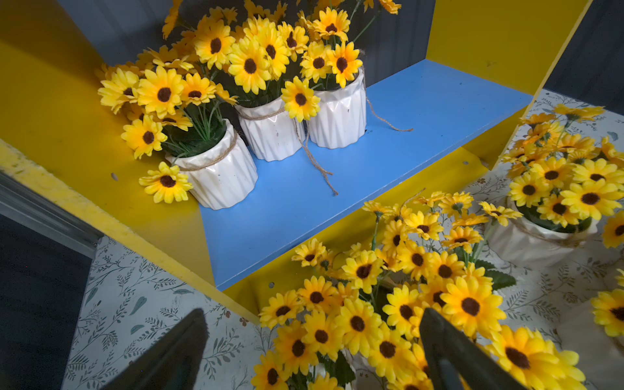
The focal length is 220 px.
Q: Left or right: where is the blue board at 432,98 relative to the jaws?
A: Right.
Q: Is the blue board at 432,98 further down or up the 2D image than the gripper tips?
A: Up.
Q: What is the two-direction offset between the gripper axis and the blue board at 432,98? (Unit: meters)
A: 0.200 m right, 0.058 m up.
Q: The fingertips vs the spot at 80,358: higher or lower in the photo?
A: Higher.
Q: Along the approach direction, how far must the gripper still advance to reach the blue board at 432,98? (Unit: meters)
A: Around 0.328 m.
